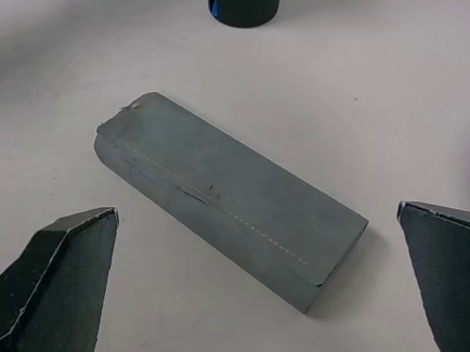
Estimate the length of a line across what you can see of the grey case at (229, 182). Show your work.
Actual size ≈ 5.5 cm
Endpoints: (194, 231), (252, 150)
Size in pixels = √((252 − 194)² + (231 − 150)²) = 100 px
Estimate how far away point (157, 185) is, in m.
0.239
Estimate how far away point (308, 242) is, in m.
0.205
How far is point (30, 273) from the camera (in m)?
0.068
